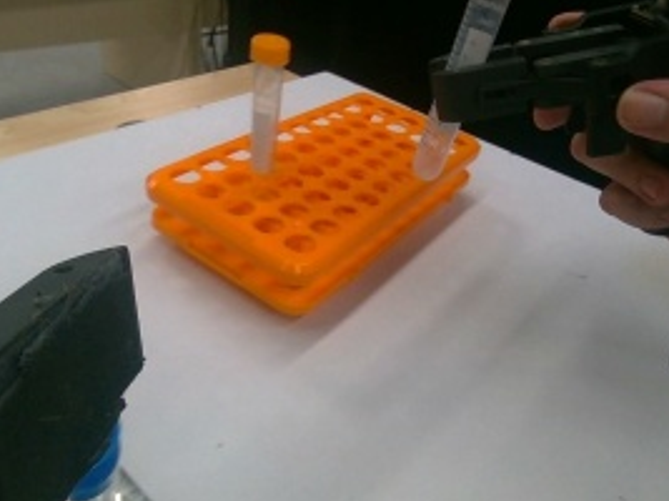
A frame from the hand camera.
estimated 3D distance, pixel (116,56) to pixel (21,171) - 1923 mm
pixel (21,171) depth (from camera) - 392 mm
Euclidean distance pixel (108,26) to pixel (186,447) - 1692 mm
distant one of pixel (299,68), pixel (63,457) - pixel (299,68)
